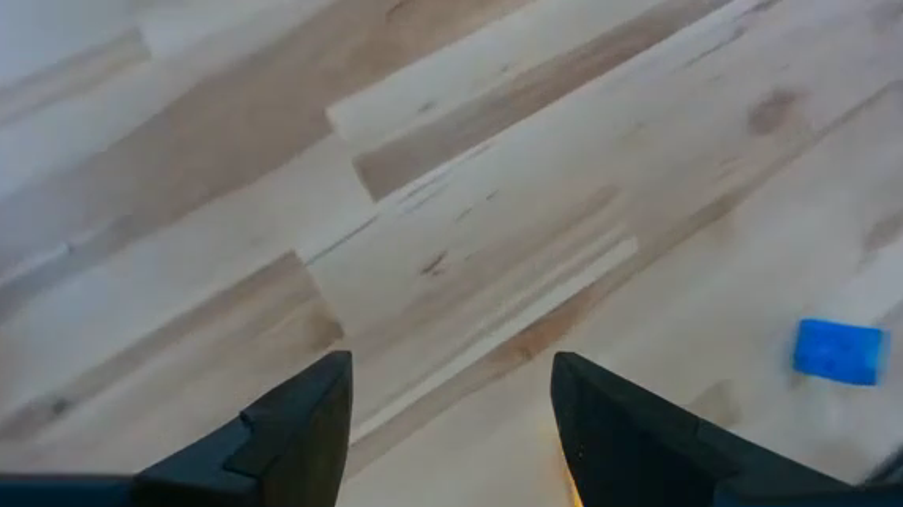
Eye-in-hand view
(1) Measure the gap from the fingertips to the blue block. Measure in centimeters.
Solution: About 28.2 cm.
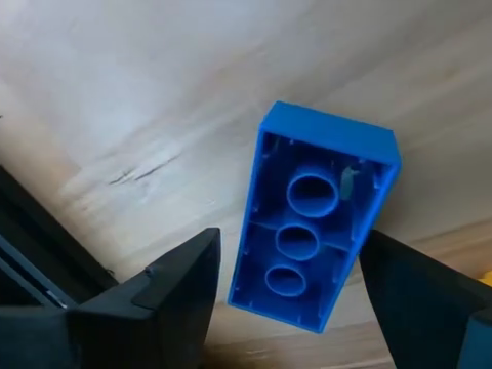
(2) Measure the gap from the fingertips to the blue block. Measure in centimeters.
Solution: About 2.2 cm.
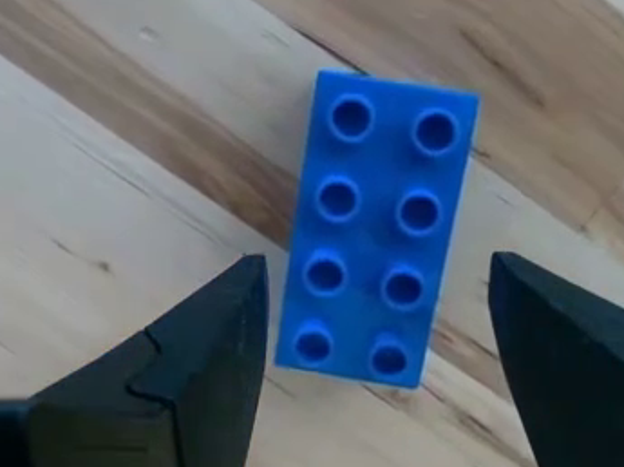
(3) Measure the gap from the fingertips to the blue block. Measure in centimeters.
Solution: About 1.2 cm.
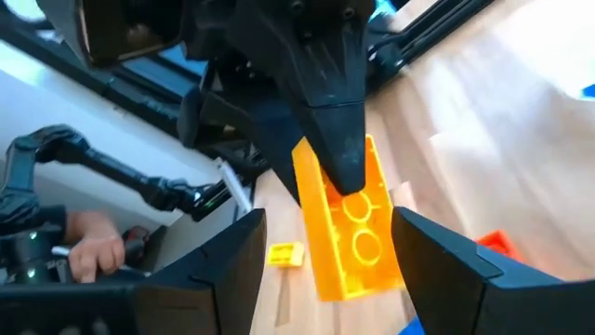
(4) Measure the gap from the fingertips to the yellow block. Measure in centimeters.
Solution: About 39.1 cm.
